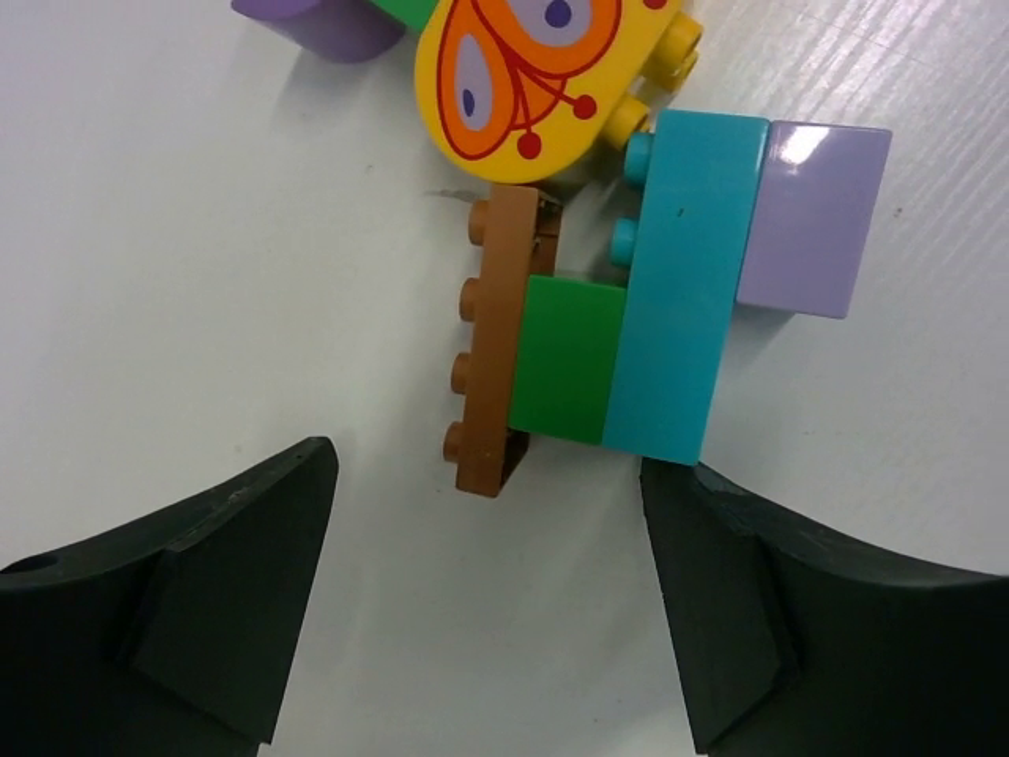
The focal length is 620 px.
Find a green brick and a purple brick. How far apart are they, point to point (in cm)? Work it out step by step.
Green brick: pixel (573, 319), depth ≈ 11.8 cm
Purple brick: pixel (822, 177), depth ≈ 10.3 cm
Offset across the image ≈ 4.6 cm
Depth offset = 11.8 - 10.3 = 1.5 cm
Distance = sqrt(offset across the image^2 + depth offset^2) = sqrt(4.6^2 + 1.5^2) = 4.8 cm
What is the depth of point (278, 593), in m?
0.116
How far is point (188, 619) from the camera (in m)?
0.084
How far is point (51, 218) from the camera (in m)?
0.180
